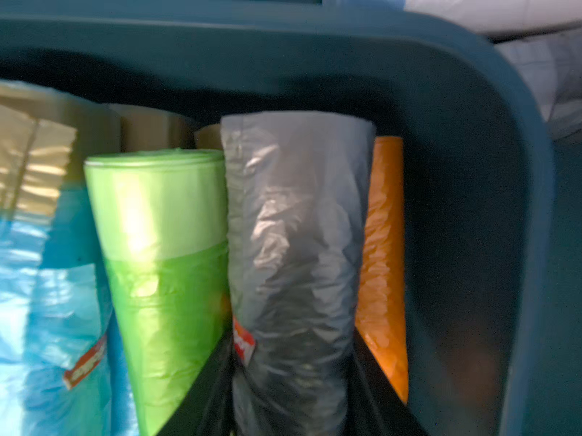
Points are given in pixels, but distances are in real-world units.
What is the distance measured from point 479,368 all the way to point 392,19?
0.12 m

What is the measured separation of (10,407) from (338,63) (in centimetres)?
14.7

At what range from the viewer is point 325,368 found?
0.214 feet

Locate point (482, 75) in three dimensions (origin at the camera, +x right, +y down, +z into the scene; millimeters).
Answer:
(57, -40, 75)

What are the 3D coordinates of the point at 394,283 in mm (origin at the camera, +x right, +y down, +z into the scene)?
(47, 28, 118)

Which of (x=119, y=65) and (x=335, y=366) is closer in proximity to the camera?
(x=335, y=366)

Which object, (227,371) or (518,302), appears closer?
(227,371)

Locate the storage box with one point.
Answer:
[489,188]

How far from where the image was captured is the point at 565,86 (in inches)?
4.16

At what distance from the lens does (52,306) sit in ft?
0.24

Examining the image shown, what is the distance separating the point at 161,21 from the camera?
6.8 cm

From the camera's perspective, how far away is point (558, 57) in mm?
105

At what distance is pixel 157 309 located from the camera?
71 mm

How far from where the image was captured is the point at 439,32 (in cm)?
7.2

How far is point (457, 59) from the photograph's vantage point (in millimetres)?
74

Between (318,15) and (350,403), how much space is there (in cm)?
10.0

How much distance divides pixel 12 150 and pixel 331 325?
0.316 feet

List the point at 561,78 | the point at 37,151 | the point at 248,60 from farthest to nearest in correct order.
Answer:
the point at 561,78 > the point at 248,60 > the point at 37,151

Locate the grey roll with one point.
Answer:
(291, 227)
